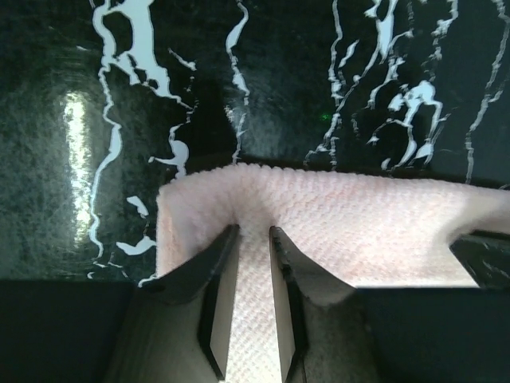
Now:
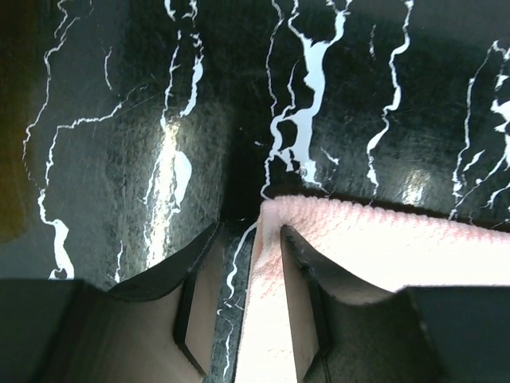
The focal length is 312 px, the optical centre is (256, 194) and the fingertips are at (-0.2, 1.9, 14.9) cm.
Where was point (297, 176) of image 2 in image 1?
[147, 90]
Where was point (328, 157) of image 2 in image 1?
[181, 61]
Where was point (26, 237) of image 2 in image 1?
out of view
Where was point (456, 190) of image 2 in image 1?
[335, 90]
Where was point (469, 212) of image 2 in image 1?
[352, 115]
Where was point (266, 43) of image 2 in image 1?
out of view
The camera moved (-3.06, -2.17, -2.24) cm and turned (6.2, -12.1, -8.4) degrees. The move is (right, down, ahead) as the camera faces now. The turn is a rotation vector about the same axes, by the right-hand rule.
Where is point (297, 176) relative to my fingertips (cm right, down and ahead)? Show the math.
In image 1: (147, 90)
Lens distortion: small
With the camera's turn undone = (147, 90) rotated by (-6.2, 12.1, 8.4) degrees = (231, 121)
Shift in x = 231 - 297 = -66 px
Pixels from centre = 231 - 256 = -25 px
Depth = (focal length · move right - pixels from centre · move ahead) / shift = (312 · (-3.06) - (-25) · (-2.24)) / (-66) = (-954.72 - 56) / (-66) = -1010.72 / (-66) = 15.3 cm
Right of the camera = (x - centre x) · depth / focal length = (297 - 256) · 15.3 / 312 = 2.0 cm
Down from the camera = (y - centre y) · depth / focal length = (176 - 194) · 15.3 / 312 = -0.9 cm
From the fingertips = (right, down, depth) - fingertips = (2.0, -0.9, 15.3) - (-0.2, 1.9, 14.9) = (2.2, -2.8, 0.4) cm
Between the fingers? no
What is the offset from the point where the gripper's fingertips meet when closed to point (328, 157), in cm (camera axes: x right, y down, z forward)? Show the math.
In image 1: (181, 61)
Lens distortion: small
With the camera's turn undone = (181, 61) rotated by (-6.2, 12.1, 8.4) degrees = (266, 97)
Shift in x = 266 - 328 = -62 px
Pixels from centre = 266 - 256 = 10 px
Depth = (focal length · move right - pixels from centre · move ahead) / shift = (312 · (-3.06) - 10 · (-2.24)) / (-62) = (-954.72 - (-22.4)) / (-62) = -932.32 / (-62) = 15.0 cm
Right of the camera = (x - centre x) · depth / focal length = (328 - 256) · 15.0 / 312 = 3.5 cm
Down from the camera = (y - centre y) · depth / focal length = (157 - 194) · 15.0 / 312 = -1.8 cm
From the fingertips = (right, down, depth) - fingertips = (3.5, -1.8, 15.0) - (-0.2, 1.9, 14.9) = (3.7, -3.7, 0.1) cm
Between the fingers? no
